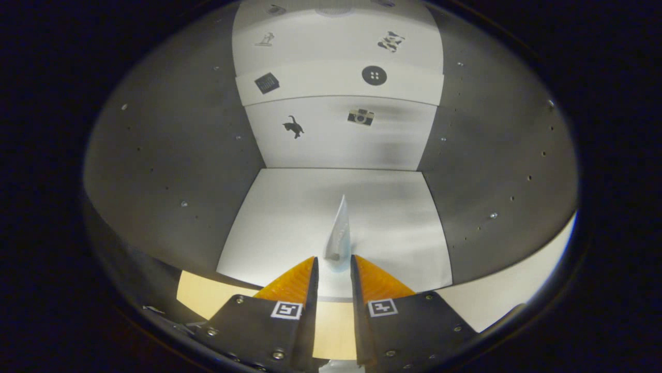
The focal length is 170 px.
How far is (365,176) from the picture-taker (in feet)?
1.04

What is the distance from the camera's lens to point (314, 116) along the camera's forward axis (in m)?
0.27

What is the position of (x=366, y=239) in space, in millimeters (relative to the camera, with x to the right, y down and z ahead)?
(43, 73, 223)

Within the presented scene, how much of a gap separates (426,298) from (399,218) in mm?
190

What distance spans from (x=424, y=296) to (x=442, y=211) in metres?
0.21

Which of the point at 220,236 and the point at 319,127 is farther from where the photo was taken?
the point at 319,127

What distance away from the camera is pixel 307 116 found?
10.71 inches

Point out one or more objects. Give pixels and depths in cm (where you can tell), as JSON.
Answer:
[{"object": "open cabinet", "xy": [170, 155]}, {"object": "white back wall", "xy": [335, 139], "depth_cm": 31.0}, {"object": "thin white packet", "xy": [339, 230]}, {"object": "cat", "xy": [294, 127], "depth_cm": 28.9}, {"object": "pale wooden strip", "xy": [201, 295]}, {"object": "white cabinet floor", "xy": [290, 217], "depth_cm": 25.4}]

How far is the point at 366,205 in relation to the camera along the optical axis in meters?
0.27

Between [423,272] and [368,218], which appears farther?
[368,218]

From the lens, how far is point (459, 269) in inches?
6.10

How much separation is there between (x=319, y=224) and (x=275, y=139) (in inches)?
8.34

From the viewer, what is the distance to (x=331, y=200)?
0.28 metres

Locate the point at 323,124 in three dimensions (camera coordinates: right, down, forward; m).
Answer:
(-0.021, -0.144, 0.284)

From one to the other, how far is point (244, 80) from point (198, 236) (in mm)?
294

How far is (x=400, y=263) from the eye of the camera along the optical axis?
19.2 centimetres

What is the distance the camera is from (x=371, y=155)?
333 mm
